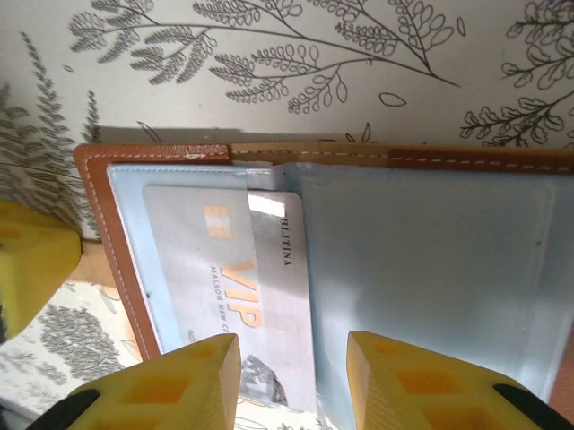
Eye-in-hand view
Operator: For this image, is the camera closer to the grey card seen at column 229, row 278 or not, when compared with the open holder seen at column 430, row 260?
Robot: no
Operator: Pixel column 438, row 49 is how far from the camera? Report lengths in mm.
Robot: 78 millimetres
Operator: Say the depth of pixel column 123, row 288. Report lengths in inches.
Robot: 5.5 inches
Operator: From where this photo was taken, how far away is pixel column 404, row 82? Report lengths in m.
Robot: 0.083 metres
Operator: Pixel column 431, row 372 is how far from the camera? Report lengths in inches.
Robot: 2.8 inches
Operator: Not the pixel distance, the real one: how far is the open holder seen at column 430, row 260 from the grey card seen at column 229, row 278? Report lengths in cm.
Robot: 6.3 centimetres
